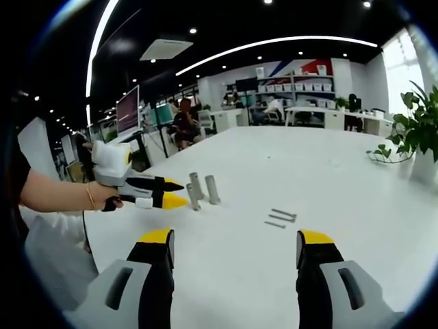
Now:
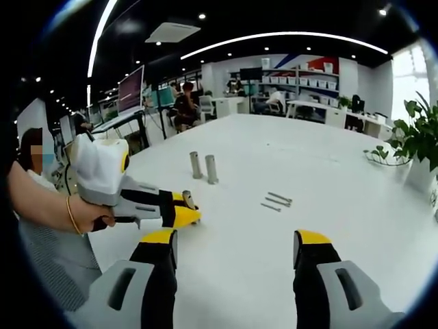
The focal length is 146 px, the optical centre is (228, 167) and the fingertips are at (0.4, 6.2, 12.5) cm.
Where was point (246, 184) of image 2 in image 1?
[248, 201]
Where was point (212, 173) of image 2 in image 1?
[213, 193]
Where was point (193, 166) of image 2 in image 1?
[194, 188]
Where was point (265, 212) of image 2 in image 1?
[269, 231]
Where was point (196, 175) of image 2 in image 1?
[198, 196]
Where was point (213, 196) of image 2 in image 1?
[215, 217]
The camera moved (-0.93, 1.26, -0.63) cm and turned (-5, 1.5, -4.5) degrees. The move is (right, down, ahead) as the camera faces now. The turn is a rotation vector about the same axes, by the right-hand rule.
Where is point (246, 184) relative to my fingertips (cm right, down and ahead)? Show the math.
Same point in image 1: (248, 201)
Lens distortion: small
Without the rotation = (248, 201) rotated by (5, -1.5, 4.5) degrees = (242, 189)
Disparity in y = 189 - 184 = 5 px, too small to triangulate
Estimated depth ~ 31.8 cm
Right of the camera ~ 4.1 cm
Down from the camera ~ 3.6 cm
From the fingertips = (right, down, depth) - fingertips = (4.1, 3.6, 31.8) - (0.4, 6.2, 12.5) = (3.7, -2.6, 19.3) cm
If I closed now, would that point be between the fingertips? no
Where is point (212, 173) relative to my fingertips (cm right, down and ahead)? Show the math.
Same point in image 1: (213, 193)
Lens distortion: small
Without the rotation = (213, 193) rotated by (5, -1.5, 4.5) degrees = (208, 179)
Disparity in y = 179 - 173 = 6 px, too small to triangulate
Estimated depth ~ 31.4 cm
Right of the camera = (x - centre x) * depth / focal length = (212 - 228) * 31.4 / 146 = -3.4 cm
Down from the camera = (y - centre y) * depth / focal length = (173 - 167) * 31.4 / 146 = 1.3 cm
From the fingertips = (right, down, depth) - fingertips = (-3.4, 1.3, 31.4) - (0.4, 6.2, 12.5) = (-3.8, -4.9, 18.9) cm
If I closed now, would that point be between the fingertips? no
